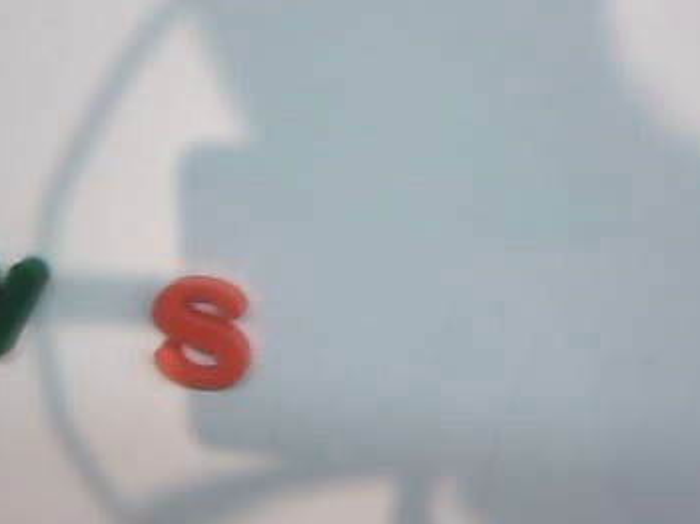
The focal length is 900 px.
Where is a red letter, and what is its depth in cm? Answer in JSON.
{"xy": [196, 307], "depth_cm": 18.9}
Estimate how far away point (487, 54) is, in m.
0.170
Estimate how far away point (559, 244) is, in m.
0.180
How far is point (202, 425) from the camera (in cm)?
19.8
